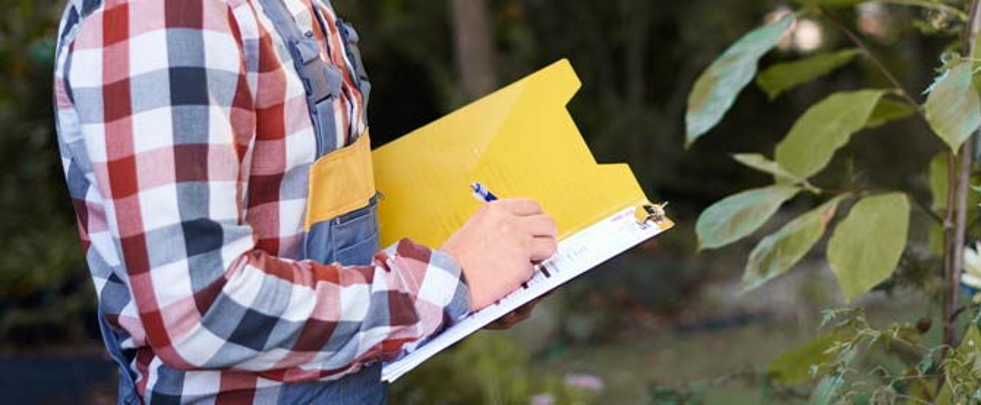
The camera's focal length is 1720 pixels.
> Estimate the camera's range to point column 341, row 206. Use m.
1.51 metres.
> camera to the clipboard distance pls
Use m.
1.64 metres.
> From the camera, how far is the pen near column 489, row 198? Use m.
1.59 metres.
